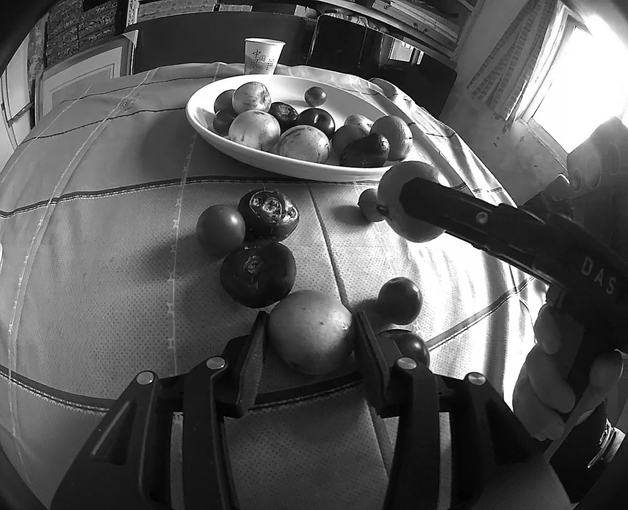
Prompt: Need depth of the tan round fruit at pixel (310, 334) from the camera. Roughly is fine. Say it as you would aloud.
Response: ten centimetres

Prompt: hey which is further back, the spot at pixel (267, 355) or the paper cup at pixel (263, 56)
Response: the paper cup at pixel (263, 56)

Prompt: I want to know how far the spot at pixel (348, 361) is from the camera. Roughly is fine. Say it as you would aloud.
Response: thirteen centimetres

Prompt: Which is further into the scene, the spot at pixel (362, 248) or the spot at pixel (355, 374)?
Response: the spot at pixel (362, 248)

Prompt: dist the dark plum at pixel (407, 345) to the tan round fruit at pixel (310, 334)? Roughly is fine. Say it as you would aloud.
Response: five centimetres

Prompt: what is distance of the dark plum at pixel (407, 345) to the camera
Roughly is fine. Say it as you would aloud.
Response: eleven centimetres

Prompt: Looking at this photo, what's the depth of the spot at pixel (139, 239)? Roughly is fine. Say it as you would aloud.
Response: fourteen centimetres

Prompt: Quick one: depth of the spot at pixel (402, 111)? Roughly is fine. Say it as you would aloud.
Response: thirty-nine centimetres

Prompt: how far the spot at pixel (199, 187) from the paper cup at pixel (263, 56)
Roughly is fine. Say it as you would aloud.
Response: thirty-two centimetres

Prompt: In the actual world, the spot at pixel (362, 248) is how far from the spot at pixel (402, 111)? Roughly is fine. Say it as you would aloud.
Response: thirty-eight centimetres

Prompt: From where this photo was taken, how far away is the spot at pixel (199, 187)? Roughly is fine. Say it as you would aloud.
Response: seventeen centimetres

